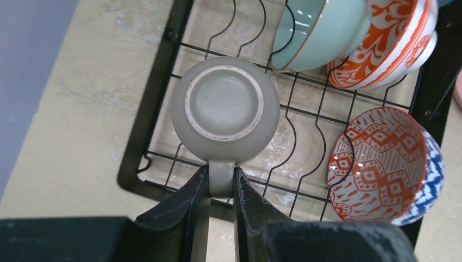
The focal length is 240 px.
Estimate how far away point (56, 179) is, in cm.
28.2
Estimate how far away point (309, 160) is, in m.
0.285
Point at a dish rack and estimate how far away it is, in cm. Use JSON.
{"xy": [136, 164], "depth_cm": 24.2}
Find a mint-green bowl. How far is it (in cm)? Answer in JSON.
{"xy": [316, 33], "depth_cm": 18.1}
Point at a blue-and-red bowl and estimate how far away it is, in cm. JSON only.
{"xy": [381, 164], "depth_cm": 25.7}
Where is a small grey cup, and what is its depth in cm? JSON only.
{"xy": [224, 106], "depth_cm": 11.7}
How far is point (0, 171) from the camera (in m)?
0.281
